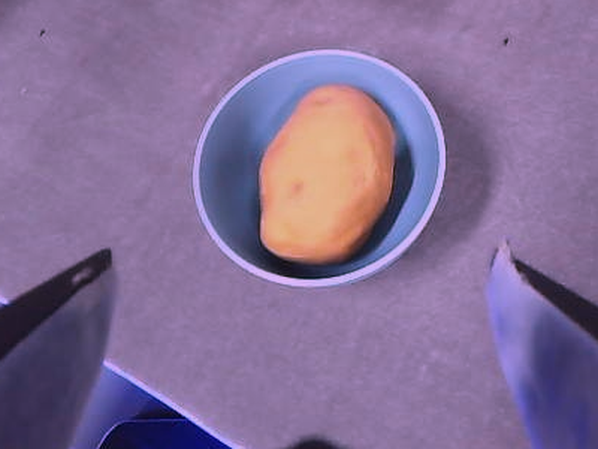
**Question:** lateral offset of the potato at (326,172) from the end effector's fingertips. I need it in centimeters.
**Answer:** 1.1 cm right.

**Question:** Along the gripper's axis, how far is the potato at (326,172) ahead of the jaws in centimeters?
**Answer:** Approx. 16.9 cm.

